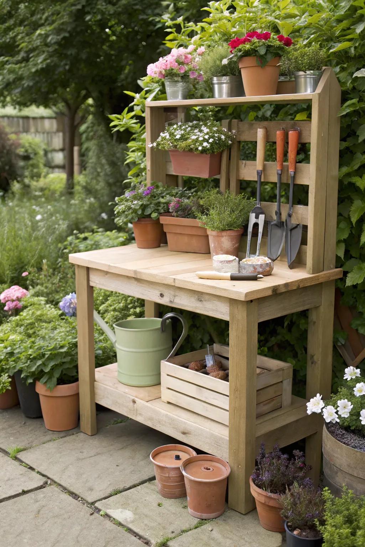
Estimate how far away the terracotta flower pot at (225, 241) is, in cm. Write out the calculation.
Endpoints: (206, 231), (243, 231)
Real span ≈ 17.2 cm
Span in the image = 243 − 206 = 37 px
Focal length ≈ 620 px
Depth = focal length × real span ÷ span in the image = 620 × 17.2 ÷ 37 = 288.2 cm
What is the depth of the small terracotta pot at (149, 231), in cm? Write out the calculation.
Endpoints: (147, 218), (147, 249)
Real span ≈ 16.6 cm
Span in the image = 249 − 218 = 31 px
Depth = focal length × real span ÷ span in the image = 620 × 16.6 ÷ 31 = 332.0 cm
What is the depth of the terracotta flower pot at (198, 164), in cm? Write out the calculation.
Endpoints: (171, 162), (220, 165)
Real span ≈ 25.7 cm
Span in the image = √((220 − 171)² + (165 − 162)²) = 49 px
Depth = focal length × real span ÷ span in the image = 620 × 25.7 ÷ 49 = 325.2 cm
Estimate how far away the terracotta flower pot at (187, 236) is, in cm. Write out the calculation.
Endpoints: (164, 231), (207, 231)
Real span ≈ 22.1 cm
Span in the image = 207 − 164 = 43 px
Depth = focal length × real span ÷ span in the image = 620 × 22.1 ÷ 43 = 318.7 cm
